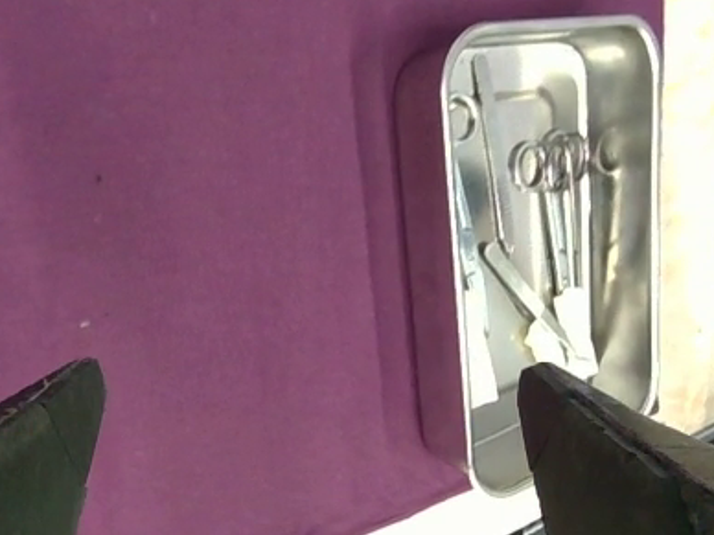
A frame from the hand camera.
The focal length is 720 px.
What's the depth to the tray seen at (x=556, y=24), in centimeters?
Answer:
35.7 centimeters.
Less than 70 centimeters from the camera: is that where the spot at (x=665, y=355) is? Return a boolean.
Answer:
True
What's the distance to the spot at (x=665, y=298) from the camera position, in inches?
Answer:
20.8 inches.
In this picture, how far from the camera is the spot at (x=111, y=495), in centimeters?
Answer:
29.8 centimeters.
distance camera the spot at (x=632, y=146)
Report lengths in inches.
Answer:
17.2 inches.
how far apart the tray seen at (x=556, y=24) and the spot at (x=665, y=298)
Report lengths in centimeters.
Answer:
25.3 centimeters.
